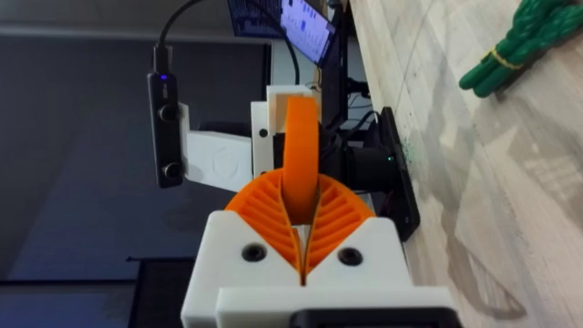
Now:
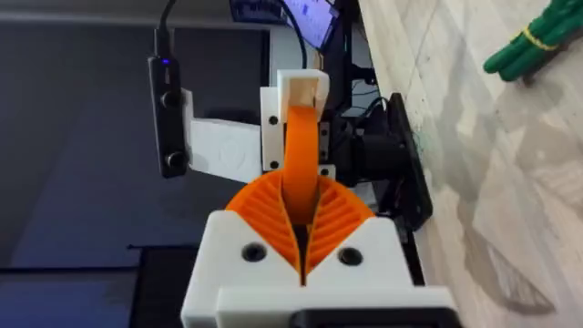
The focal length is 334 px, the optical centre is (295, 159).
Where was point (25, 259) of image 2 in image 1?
[25, 270]
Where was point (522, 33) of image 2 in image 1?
[490, 53]
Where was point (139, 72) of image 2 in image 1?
[142, 85]
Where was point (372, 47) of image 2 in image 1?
[365, 62]
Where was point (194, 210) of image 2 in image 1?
[192, 223]
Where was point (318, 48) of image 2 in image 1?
[316, 62]
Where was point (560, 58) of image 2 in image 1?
[525, 76]
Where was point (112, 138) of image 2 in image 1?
[114, 149]
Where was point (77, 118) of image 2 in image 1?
[81, 130]
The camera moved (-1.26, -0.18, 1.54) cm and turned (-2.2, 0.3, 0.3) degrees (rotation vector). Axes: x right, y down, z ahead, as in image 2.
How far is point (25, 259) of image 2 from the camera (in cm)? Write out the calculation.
Match in image 1: (25, 270)
Lens distortion: small
Corrected for the turn = (25, 270) rotated by (2.2, -0.3, -0.3) degrees = (26, 258)
Parallax in x = 26 - 25 = 1 px, too small to triangulate
Depth ≈ 173.4 cm
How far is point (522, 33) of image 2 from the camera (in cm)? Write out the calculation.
Match in image 1: (490, 53)
Lens distortion: small
Corrected for the turn = (490, 53) rotated by (2.2, -0.3, -0.3) degrees = (490, 38)
Parallax in x = 490 - 522 = -32 px
Pixels from centre = 490 - 295 = 195 px
Depth = (focal length × move right - pixels from centre × move ahead) / parallax = (334 × (-1.26) - 195 × 1.54) / (-32) = (-420.84 - 300.3) / (-32) = -721.14 / (-32) = 22.5 cm
